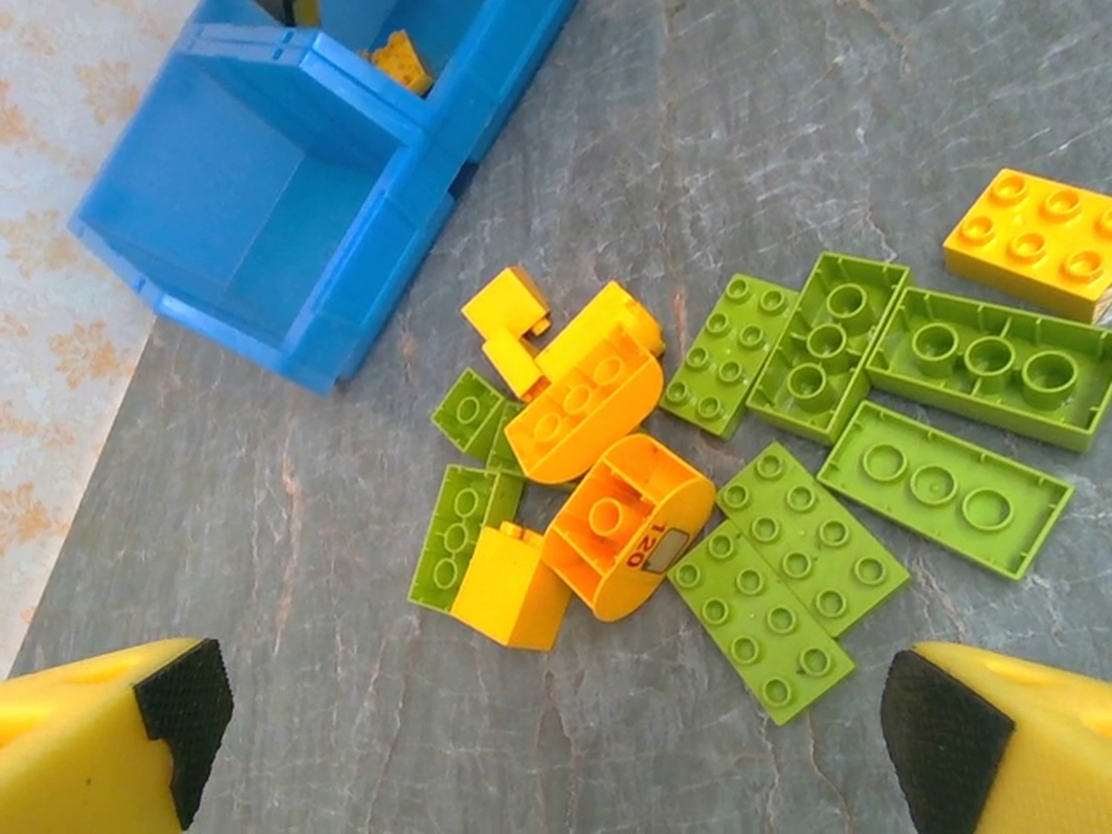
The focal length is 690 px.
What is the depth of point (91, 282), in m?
0.573
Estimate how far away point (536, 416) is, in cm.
27.3
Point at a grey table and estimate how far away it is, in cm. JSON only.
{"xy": [973, 105], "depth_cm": 25.9}
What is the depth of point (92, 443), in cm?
58.2
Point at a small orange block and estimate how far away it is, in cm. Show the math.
Pixel: (509, 586)
Edges: (495, 642), (538, 534)
Size in the image = √((538 - 495)² + (642 - 534)²) = 116 px
Actual size ≈ 4.4 cm
Depth = focal length · actual size / size in the image = 690 · 4.4 / 116 = 26.2 cm
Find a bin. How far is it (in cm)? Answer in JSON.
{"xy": [261, 209], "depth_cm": 53.5}
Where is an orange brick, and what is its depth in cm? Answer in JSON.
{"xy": [400, 61], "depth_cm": 46.6}
